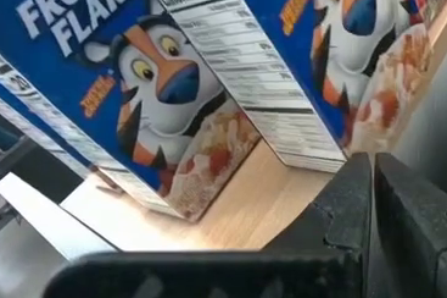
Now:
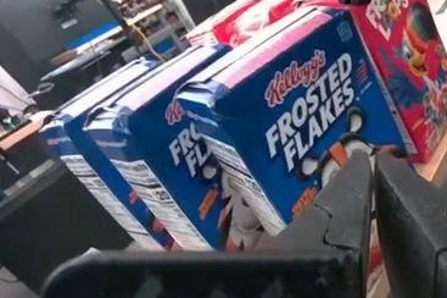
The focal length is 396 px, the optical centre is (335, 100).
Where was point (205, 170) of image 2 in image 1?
[89, 49]
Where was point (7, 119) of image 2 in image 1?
hidden
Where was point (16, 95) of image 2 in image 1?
hidden
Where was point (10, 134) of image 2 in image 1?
hidden
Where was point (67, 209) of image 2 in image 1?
hidden
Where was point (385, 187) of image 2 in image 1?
on the gripper
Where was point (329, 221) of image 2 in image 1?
on the gripper
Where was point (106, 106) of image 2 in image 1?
out of view
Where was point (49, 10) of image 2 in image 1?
out of view
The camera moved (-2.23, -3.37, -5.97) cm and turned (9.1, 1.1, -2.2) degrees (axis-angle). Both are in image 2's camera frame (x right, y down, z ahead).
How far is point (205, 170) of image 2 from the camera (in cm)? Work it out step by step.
Same point in image 1: (89, 49)
Lens distortion: small
With the camera's turn undone = (89, 49) rotated by (-9.1, -1.1, 2.2) degrees = (82, 102)
Parallax in x = 82 − 205 = -123 px
Pixels from centre = 82 − 335 = -253 px
Depth = (focal length × move right − pixels from centre × move ahead) ÷ parallax = (396 × (-2.23) − (-253) × (-5.97)) ÷ (-123) = (-883.08 − 1510.41) ÷ (-123) = -2393.49 ÷ (-123) = 19.5 cm
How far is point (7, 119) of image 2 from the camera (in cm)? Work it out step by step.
Same point in image 1: hidden, so can't triangulate
Depth ≈ 231.1 cm
